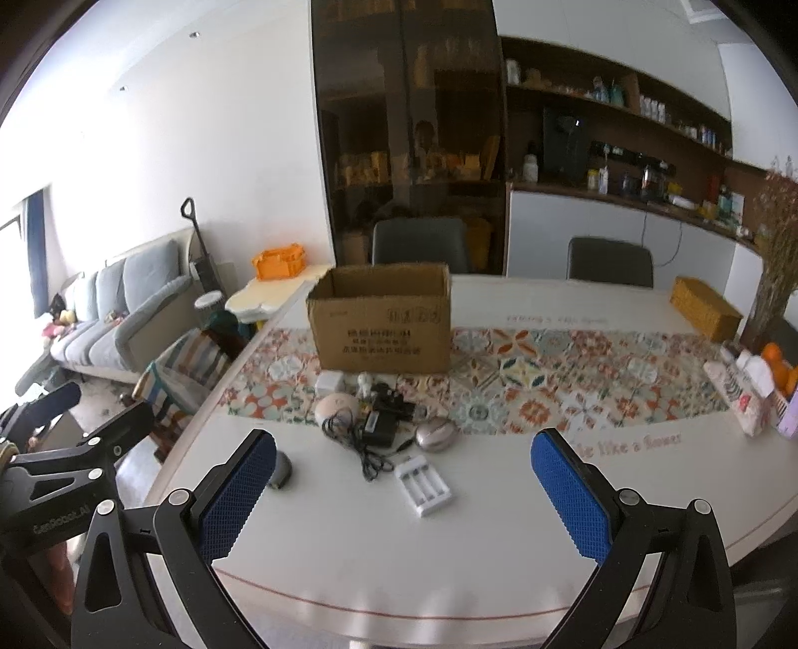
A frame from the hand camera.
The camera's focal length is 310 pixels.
Query: Let's figure out how wide the open cardboard box is. Reply in plain English.
Result: roughly 23.0 cm
Query: how far is it the white table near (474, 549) to the silver oval case near (435, 435)
Reply in plain English.
Result: Approximately 16.1 cm.
Query: Distance from the pale round lamp near (337, 407) to the open cardboard box near (382, 322)? Reply in plain English.
Result: It's about 14.7 cm.
Query: the depth at the open cardboard box? Reply in plain English.
Result: 47.8 cm from the camera.
Query: Find the distance between the white battery charger and the camera. Reply in plain English.
Result: Estimated at 35.1 cm.
Query: Compute the depth of the white adapter in camera coordinates. Reply in plain English.
Result: That's 49.2 cm.
Query: Please compute the straight-line distance between the white battery charger near (423, 487) and the white adapter near (330, 383). Reply in plain English.
Result: Close to 23.0 cm.
